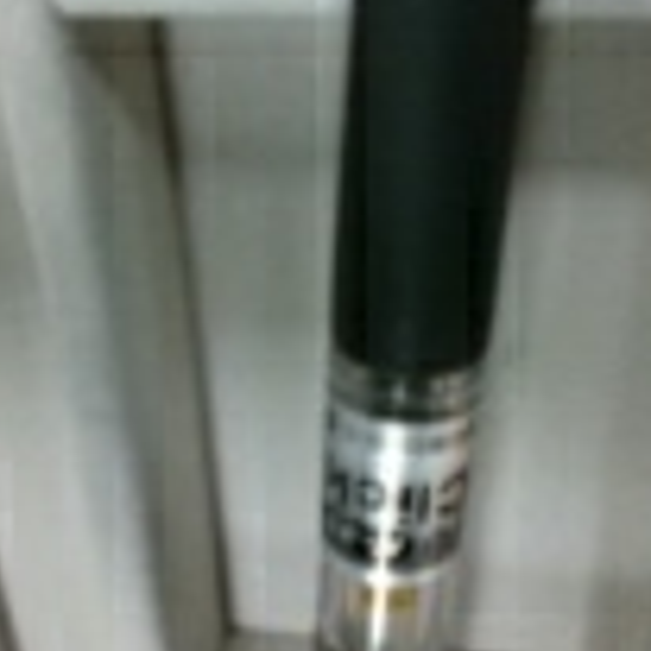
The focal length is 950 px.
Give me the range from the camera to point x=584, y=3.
6.2 cm
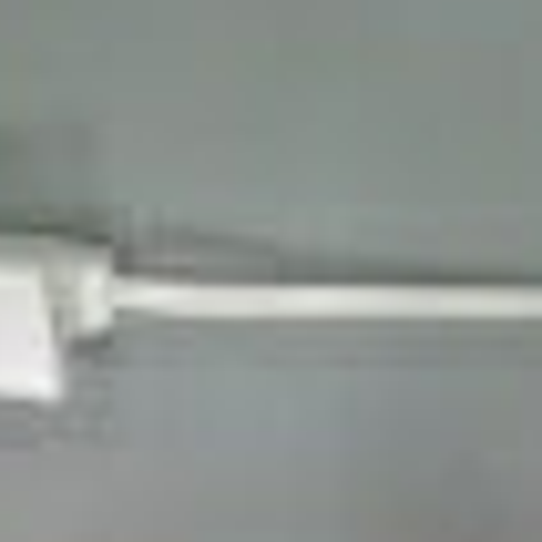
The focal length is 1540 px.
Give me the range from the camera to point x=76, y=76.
33.2 cm
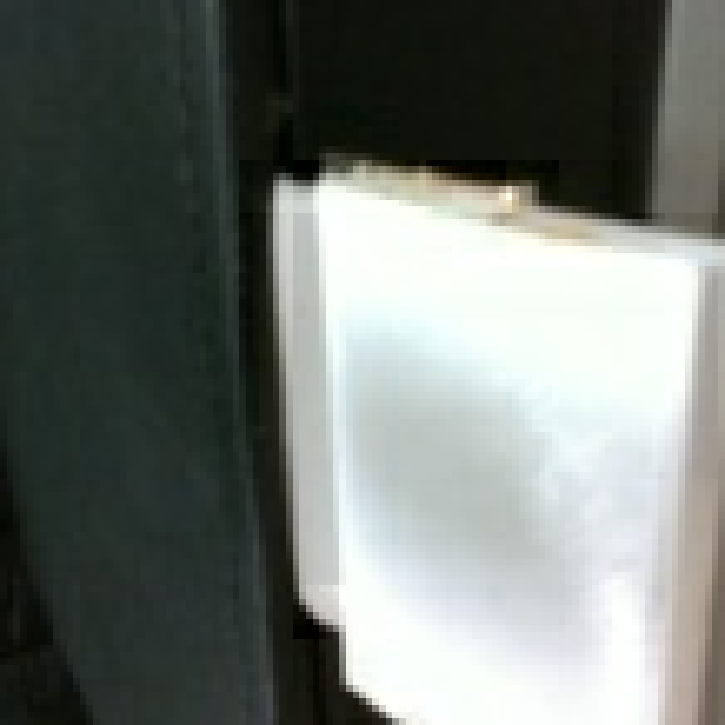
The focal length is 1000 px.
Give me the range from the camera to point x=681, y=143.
10.1 cm
